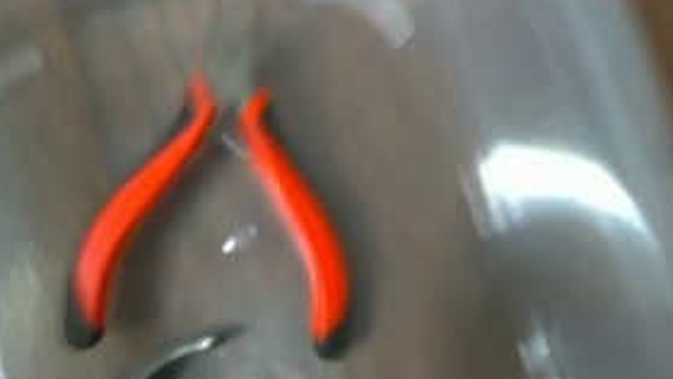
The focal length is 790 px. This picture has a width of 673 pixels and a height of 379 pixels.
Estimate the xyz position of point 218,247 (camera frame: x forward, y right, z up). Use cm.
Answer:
(25.1, -3.7, -1.8)

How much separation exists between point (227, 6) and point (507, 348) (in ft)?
0.476

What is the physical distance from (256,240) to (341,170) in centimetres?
3.5

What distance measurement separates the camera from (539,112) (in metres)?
0.263

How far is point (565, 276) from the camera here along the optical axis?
0.843 feet

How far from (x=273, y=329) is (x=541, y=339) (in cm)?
8.6

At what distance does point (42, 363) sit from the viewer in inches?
9.60

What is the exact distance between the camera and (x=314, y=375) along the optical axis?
0.815 ft

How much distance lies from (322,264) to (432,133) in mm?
57

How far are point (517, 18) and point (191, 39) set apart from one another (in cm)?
11.1

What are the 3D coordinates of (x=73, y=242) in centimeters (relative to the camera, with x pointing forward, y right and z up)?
(24.9, -8.1, -1.6)

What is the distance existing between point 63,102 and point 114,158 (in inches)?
0.97

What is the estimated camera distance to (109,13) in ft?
0.847

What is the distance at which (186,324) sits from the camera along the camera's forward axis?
248 mm

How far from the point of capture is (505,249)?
257 mm

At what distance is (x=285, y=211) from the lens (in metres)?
0.252

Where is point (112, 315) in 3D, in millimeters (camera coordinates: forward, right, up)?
(247, -69, -38)

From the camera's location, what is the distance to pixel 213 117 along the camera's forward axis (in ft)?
0.839
